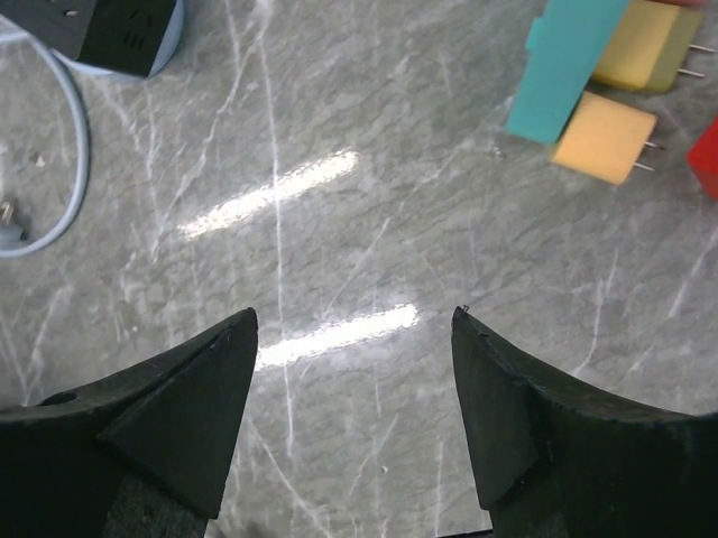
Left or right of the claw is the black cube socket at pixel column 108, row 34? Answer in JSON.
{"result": "left"}
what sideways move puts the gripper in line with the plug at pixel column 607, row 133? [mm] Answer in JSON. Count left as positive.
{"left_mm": -139}
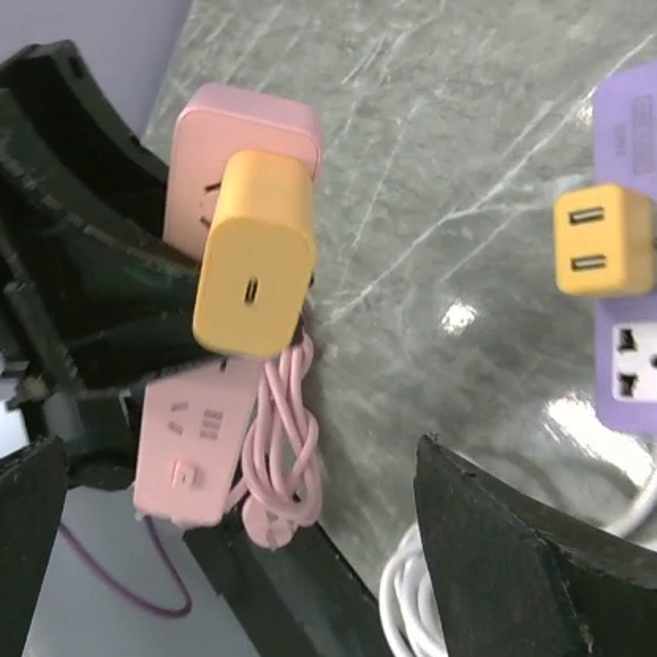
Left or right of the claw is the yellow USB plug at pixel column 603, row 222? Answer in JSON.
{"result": "right"}
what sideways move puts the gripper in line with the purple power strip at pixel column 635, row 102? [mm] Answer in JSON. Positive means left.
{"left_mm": -165}
